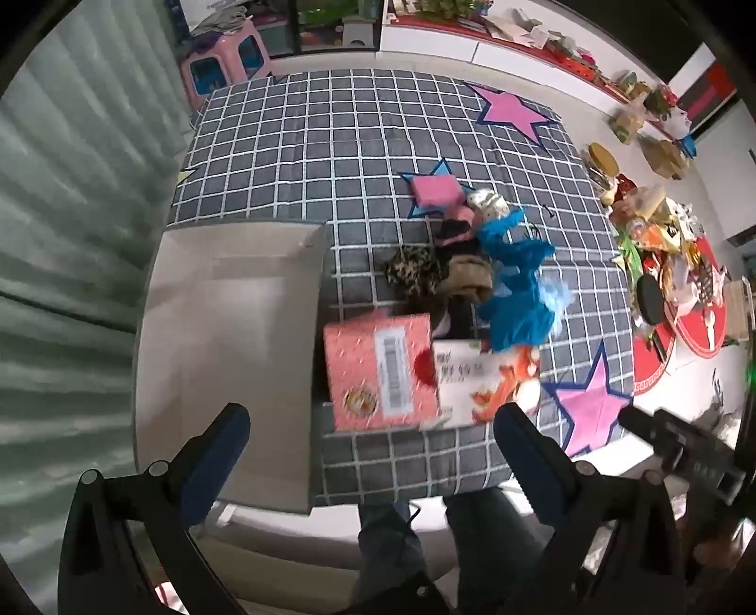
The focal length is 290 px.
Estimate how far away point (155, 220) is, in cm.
86.7
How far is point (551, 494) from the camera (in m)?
0.06
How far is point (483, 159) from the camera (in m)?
0.41
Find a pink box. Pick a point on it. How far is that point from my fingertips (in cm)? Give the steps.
Where the fingertips would meet: at (370, 398), depth ≈ 13.1 cm
Pink box: at (379, 362), depth ≈ 19.7 cm
Ahead = object depth − fingertip depth = 19.7 − 13.1 = 6.6 cm
Right of the fingertips ≈ 0.6 cm
Down from the fingertips ≈ -0.8 cm
Distance = √(ahead² + right² + down²) = √(6.6² + 0.6² + (-0.8)²) = 6.7 cm
